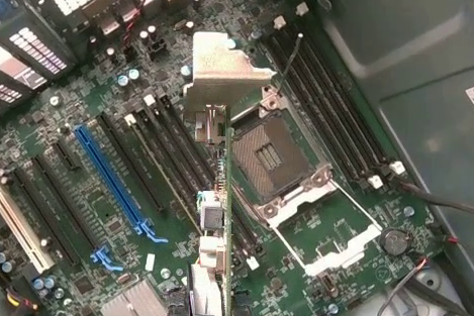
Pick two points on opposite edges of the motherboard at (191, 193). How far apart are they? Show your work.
True size ≈ 30.5 cm
Endpoints: (41, 298), (352, 82)
Apparent size = √((352 − 41)² + (298 − 82)²) = 379 px
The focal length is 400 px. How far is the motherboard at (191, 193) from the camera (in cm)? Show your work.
Distance from the camera = focal length × true size / apparent size = 400 × 30.5 / 379 = 32.2 cm
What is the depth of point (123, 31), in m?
0.308
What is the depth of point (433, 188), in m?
0.306
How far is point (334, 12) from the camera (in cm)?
30.1
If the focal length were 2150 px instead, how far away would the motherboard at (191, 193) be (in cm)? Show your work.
Distance from the camera = focal length × true size / apparent size = 2150 × 30.5 / 379 = 173.0 cm
